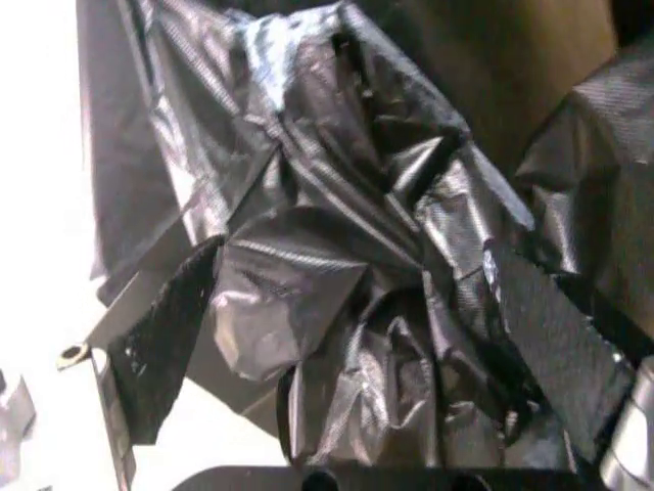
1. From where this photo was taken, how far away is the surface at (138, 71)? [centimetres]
About 14.9 cm from the camera.
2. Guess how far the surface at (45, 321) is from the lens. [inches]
Around 7.7 in.
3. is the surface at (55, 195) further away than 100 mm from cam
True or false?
True
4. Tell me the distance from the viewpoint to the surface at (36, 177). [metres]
The depth is 0.173 m.
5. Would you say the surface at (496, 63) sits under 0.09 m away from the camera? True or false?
False
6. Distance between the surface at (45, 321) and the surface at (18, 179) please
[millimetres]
They're about 66 mm apart.
